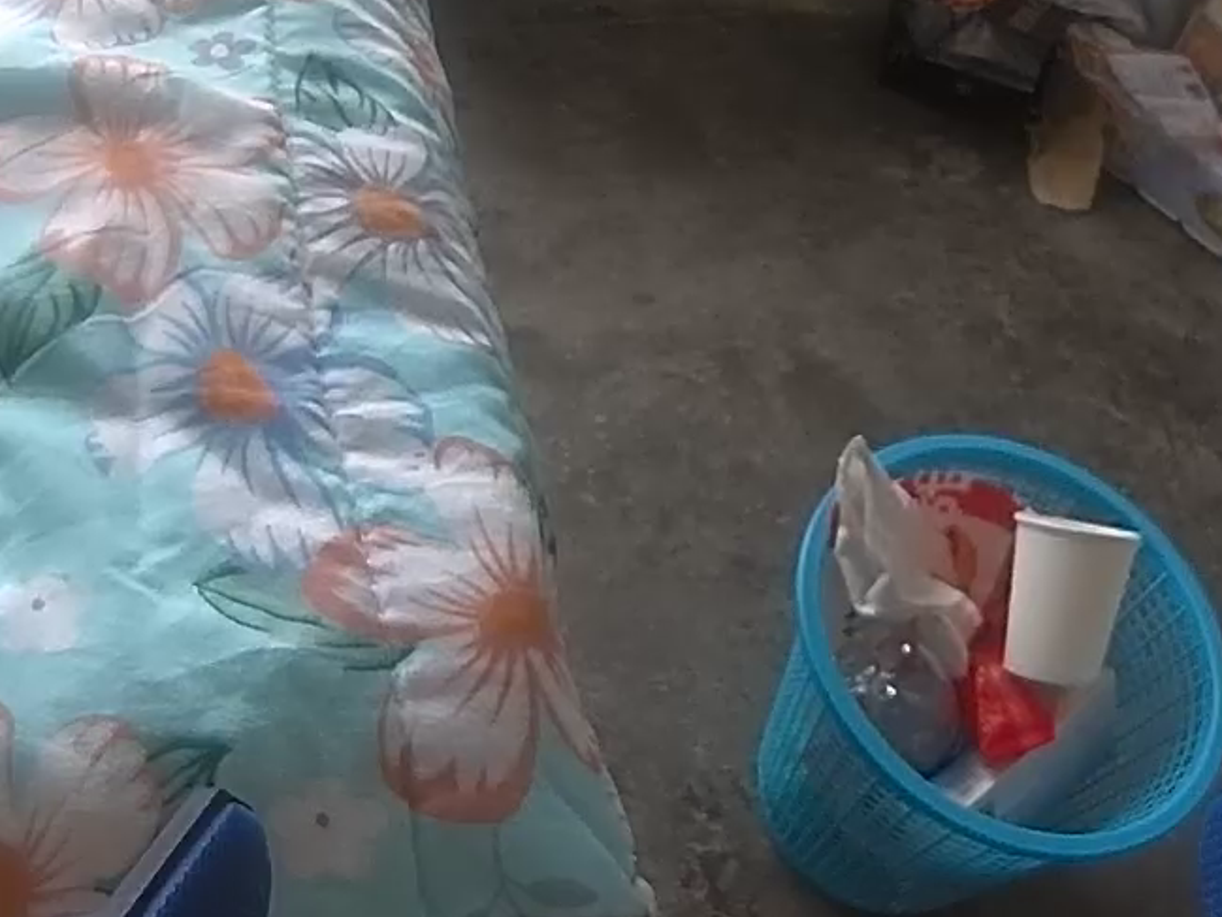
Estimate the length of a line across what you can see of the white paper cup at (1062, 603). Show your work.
Actual size ≈ 10.2 cm
Opposite edges: (1046, 682), (1080, 519)
Apparent size = √((1080 - 1046)² + (682 - 519)²) = 167 px
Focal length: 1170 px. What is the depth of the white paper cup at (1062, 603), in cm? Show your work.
Depth = focal length × actual size / apparent size = 1170 × 10.2 / 167 = 71.5 cm
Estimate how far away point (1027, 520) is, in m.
0.702
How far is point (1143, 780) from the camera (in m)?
0.710
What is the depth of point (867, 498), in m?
0.639
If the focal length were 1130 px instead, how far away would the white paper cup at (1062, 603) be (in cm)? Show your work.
Depth = focal length × actual size / apparent size = 1130 × 10.2 / 167 = 69.0 cm
